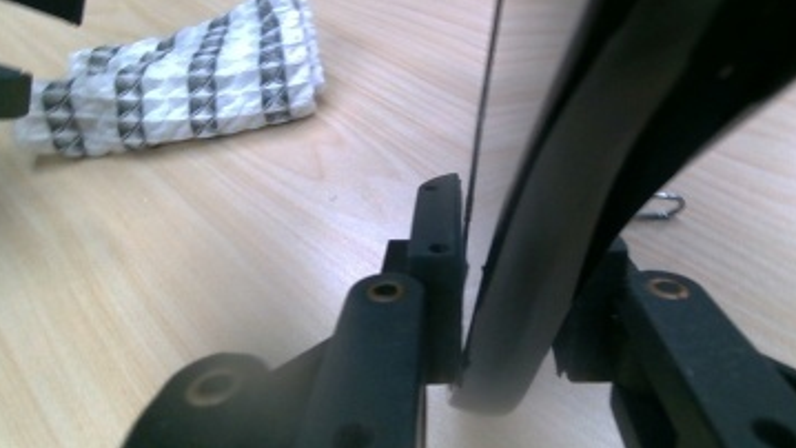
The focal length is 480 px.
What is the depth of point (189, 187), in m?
0.23
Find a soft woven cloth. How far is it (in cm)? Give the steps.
Pixel: (227, 78)
Opposite edges: (16, 139), (315, 40)
Size in the image = √((315 − 16)² + (139 − 40)²) = 315 px
Real size ≈ 15.2 cm
Distance = focal length × real size / size in the image = 480 × 15.2 / 315 = 23.2 cm
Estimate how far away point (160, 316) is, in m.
0.19
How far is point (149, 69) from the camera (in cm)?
24.0
